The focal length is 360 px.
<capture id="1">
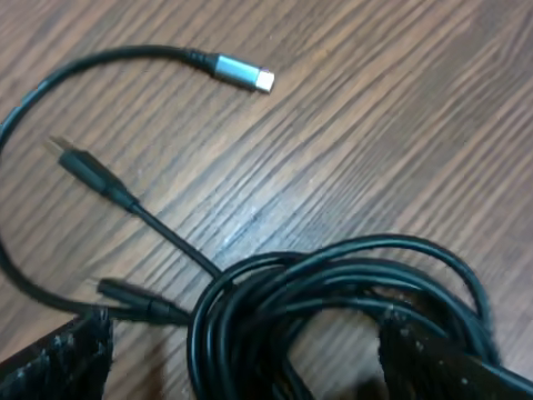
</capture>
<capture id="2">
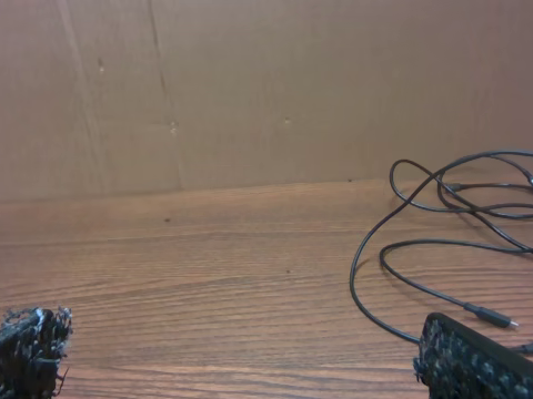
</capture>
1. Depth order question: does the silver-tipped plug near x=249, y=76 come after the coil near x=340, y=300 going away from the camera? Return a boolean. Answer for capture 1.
True
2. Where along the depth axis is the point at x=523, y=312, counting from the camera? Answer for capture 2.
The depth is 34.0 centimetres.
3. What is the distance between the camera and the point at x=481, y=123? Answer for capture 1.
Its depth is about 16.5 centimetres.
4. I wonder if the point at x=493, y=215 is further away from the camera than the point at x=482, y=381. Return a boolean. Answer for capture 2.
True
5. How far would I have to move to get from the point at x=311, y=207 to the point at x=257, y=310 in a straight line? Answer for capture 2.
roughly 22.8 centimetres
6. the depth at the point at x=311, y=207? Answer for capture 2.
Somewhere near 55.3 centimetres.
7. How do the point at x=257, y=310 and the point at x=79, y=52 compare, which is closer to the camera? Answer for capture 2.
The closer one is the point at x=257, y=310.
